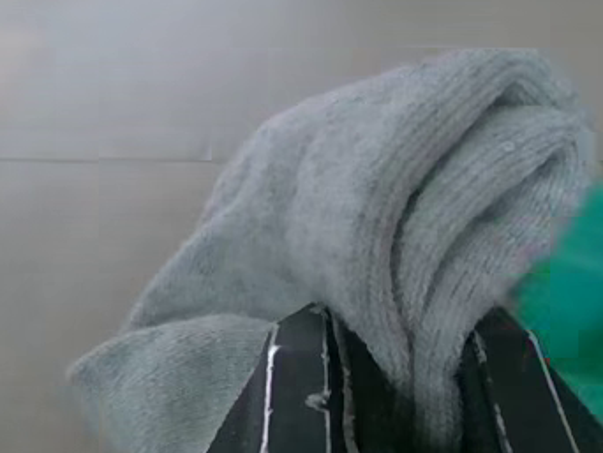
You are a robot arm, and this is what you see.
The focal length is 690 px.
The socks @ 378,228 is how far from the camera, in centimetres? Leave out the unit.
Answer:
7.5
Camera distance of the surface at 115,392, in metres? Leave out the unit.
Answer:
0.128
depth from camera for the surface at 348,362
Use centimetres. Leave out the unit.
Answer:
7.3
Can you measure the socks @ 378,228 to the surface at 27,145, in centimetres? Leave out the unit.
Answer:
32.9
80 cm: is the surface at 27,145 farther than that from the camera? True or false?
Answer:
false
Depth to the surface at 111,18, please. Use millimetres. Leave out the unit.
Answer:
410
